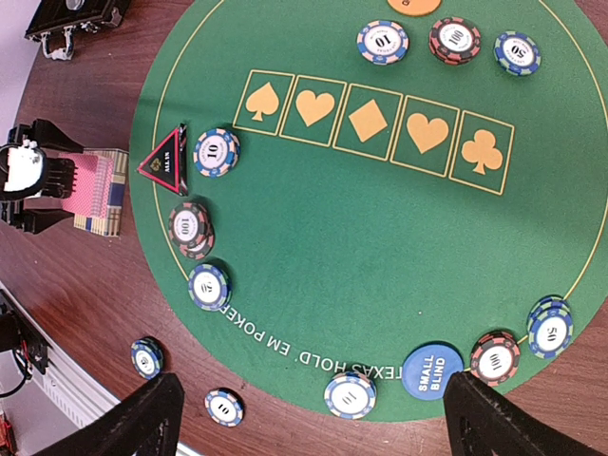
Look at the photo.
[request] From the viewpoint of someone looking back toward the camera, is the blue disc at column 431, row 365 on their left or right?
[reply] left
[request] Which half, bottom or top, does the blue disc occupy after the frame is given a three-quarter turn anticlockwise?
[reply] bottom
